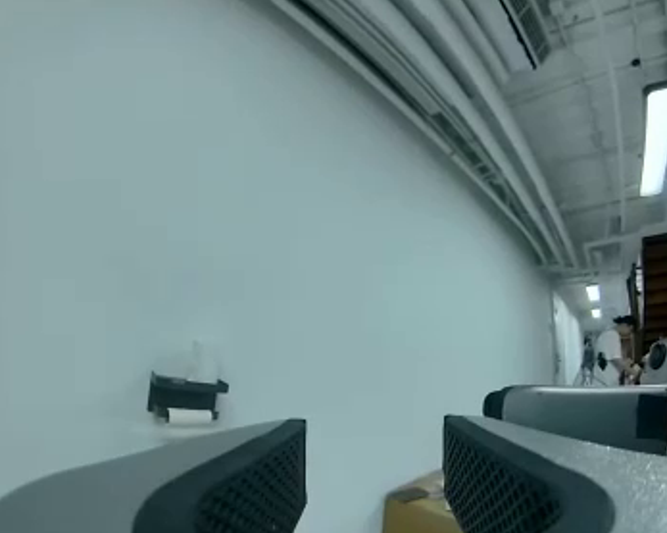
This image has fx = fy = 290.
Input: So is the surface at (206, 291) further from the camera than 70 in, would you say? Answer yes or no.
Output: No
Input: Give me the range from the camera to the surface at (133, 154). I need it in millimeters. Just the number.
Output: 723
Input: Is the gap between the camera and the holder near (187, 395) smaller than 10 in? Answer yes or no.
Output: No
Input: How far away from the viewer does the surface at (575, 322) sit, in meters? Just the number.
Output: 4.901
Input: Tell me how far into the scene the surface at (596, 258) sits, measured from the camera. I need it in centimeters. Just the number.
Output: 321.0
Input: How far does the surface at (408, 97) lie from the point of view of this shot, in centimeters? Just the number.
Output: 161.8
